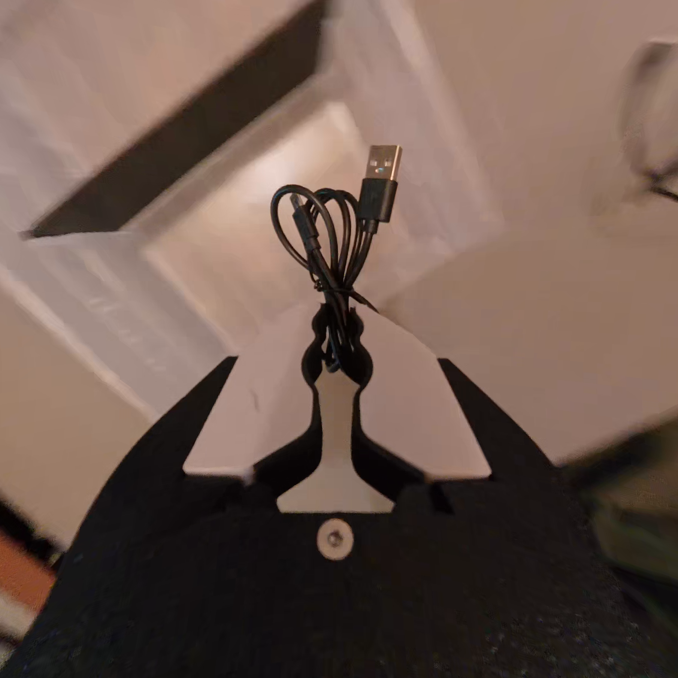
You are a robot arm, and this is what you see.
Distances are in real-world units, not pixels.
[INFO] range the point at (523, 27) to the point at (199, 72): 224 mm.
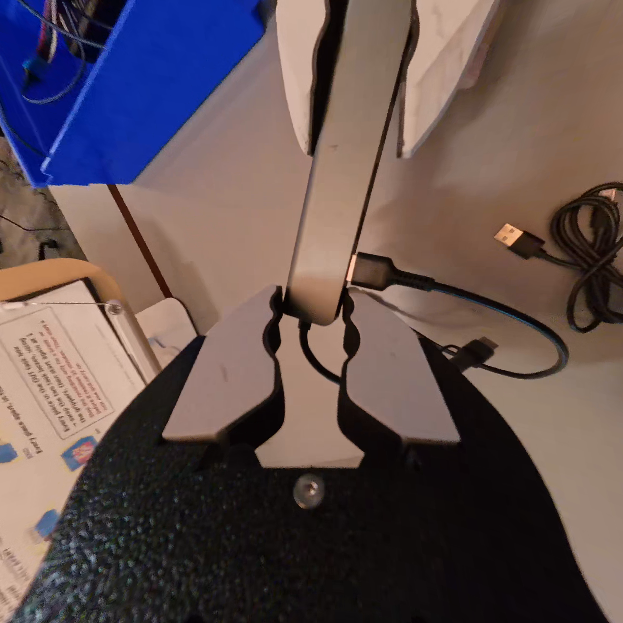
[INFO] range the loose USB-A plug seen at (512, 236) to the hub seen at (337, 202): 156 mm.
